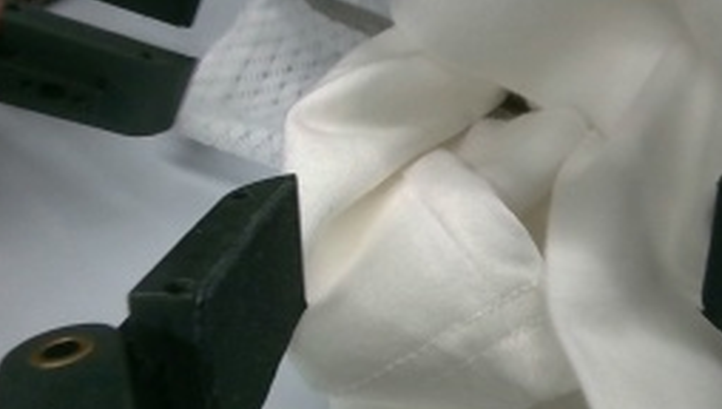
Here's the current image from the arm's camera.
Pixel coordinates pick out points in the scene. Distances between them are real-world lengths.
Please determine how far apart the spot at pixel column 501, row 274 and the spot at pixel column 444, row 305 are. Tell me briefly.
Around 1.0 cm.
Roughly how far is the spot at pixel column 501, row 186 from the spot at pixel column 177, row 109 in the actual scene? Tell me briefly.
roughly 9.3 cm
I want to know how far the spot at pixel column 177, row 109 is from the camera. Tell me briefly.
I'd estimate 16.2 cm.
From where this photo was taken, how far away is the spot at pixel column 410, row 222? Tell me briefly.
Depth: 10.5 cm.
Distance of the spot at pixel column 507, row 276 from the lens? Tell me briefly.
About 9.4 cm.
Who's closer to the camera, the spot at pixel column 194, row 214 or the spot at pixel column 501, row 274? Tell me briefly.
It's the spot at pixel column 501, row 274.
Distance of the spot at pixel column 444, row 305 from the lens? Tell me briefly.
9.7 cm.
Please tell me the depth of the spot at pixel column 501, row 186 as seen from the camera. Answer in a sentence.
The camera is 10.4 cm from the spot at pixel column 501, row 186.
